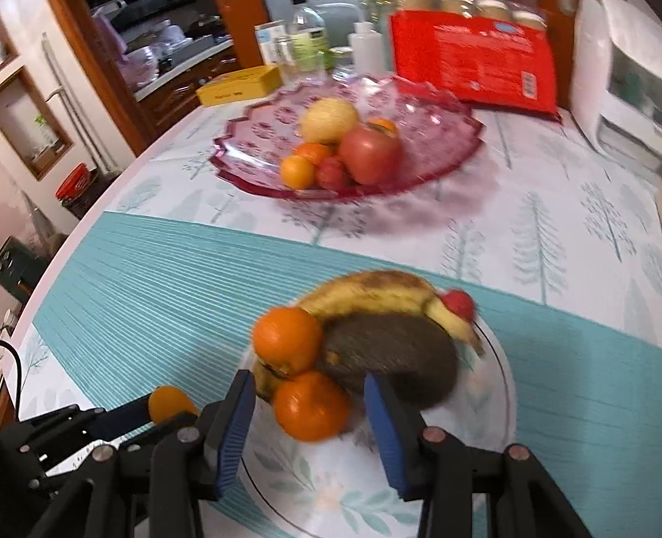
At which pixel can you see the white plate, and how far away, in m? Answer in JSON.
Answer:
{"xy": [494, 403], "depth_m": 0.166}

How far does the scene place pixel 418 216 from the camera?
270mm

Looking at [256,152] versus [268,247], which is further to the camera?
[256,152]

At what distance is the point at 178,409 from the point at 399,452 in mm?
142

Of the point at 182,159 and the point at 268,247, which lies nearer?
the point at 268,247

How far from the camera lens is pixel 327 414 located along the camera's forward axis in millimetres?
151

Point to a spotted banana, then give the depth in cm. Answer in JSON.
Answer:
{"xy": [372, 293], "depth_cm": 19.1}

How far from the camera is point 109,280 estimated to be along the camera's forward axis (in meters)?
0.29

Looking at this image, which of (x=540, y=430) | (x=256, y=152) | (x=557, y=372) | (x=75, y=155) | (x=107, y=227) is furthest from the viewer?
(x=75, y=155)

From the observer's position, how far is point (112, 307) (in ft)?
0.88

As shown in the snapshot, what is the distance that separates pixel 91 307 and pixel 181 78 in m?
1.45

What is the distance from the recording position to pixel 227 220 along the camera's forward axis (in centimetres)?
30.9

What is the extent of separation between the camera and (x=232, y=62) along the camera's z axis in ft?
4.74

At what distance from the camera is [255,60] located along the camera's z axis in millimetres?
625

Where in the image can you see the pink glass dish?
[450,124]

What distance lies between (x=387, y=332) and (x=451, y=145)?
215 millimetres

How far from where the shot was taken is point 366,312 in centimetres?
17.4

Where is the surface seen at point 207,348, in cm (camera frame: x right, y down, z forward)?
(-10.1, 6.4, 22.2)

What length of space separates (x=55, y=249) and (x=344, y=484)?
1743mm

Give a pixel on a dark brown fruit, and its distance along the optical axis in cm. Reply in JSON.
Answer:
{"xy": [391, 354], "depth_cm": 14.5}

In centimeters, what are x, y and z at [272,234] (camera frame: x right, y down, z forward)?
(-5.6, -3.4, 28.4)

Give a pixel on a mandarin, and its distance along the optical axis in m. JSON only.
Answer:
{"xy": [311, 405], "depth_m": 0.151}
